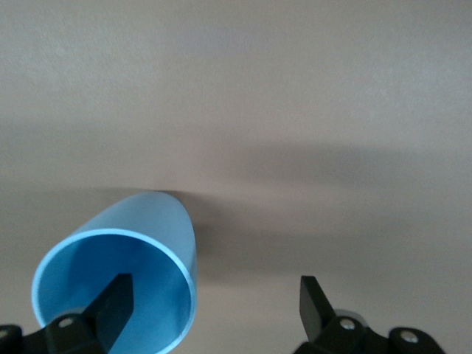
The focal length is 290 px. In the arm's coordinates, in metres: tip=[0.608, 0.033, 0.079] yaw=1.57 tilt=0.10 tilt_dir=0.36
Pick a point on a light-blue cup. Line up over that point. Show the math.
Light-blue cup: pixel (141, 237)
Going straight down, the gripper lands at: (220, 228)
Gap right in the image ≈ -0.036 m
Gap up in the image ≈ 0.037 m (as if seen from straight overhead; perspective puts the point's pixel below the landing spot)
Image right, in the arm's axes = (cos(yaw), sin(yaw)) = (cos(1.57), sin(1.57)) = (0.001, 1.000)
Image up, in the arm's axes = (-sin(yaw), cos(yaw)) = (-1.000, 0.001)
Move = gap right × image right + gap up × image up = -0.036 × (0.001, 1.000) + 0.037 × (-1.000, 0.001) = (-0.037, -0.036) m
Target = tip + move = (0.608, 0.033) + (-0.037, -0.036) = (0.571, -0.003) m
Length of the move = √((-0.037)² + (-0.036)²) = 0.052 m
Lined up before moving (within 0.02 m)? 0.052 ≥ 0.02, so no
